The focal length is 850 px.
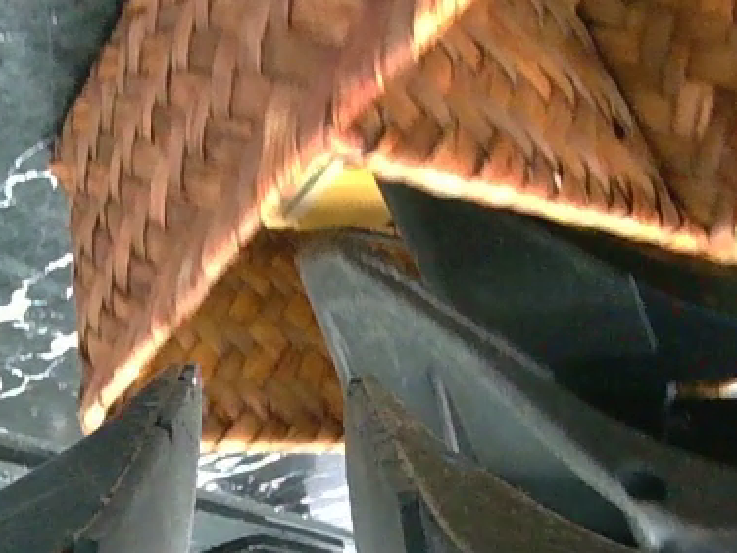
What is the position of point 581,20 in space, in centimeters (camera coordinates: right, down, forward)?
(4.6, -5.6, 19.2)

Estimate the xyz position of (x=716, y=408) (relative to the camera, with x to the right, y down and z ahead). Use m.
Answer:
(0.083, 0.032, 0.212)

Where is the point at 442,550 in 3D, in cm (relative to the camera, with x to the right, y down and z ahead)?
(0.6, 2.4, 7.5)

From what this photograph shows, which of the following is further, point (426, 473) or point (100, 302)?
point (100, 302)

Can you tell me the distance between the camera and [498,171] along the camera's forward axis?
140mm

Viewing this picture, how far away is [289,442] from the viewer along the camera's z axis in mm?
222

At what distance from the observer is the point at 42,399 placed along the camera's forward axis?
34.4cm

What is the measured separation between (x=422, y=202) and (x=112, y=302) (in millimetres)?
84

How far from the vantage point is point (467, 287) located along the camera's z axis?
220 millimetres

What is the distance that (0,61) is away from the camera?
0.614 ft

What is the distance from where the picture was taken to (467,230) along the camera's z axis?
0.212 m

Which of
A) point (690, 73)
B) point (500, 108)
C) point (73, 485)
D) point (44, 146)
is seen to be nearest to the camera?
point (73, 485)

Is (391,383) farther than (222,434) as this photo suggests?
No

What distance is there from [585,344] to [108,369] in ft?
0.380

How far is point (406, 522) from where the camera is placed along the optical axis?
3.53 inches

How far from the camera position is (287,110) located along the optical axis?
125 millimetres

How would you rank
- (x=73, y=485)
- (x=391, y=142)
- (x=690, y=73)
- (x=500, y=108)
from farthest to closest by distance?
1. (x=690, y=73)
2. (x=500, y=108)
3. (x=391, y=142)
4. (x=73, y=485)

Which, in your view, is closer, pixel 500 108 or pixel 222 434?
pixel 500 108

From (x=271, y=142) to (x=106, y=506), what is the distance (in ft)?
0.206

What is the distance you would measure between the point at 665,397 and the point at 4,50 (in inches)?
6.98

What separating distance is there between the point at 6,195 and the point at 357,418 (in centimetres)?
14.3

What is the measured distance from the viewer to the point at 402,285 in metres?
0.176

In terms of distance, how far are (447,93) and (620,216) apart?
1.61 inches
